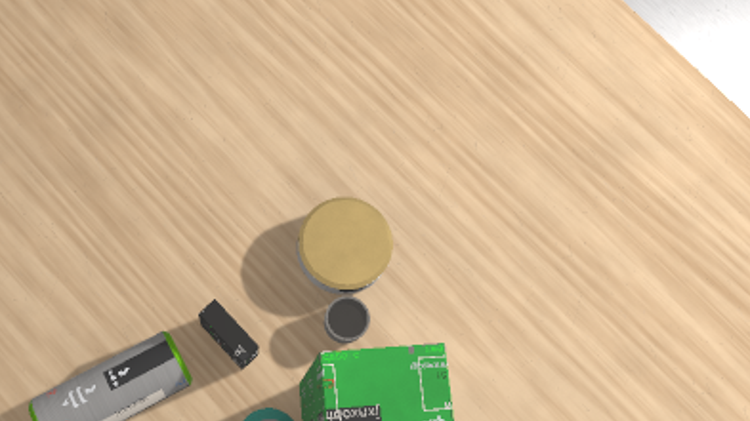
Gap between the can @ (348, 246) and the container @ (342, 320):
0.6 centimeters
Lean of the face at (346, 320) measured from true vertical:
90 deg
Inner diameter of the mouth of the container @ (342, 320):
3.5 centimeters
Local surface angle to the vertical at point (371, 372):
90 deg
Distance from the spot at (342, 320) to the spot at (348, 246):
6.9 centimeters
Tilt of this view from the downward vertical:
16 deg
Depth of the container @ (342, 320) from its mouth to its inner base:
2.7 centimeters
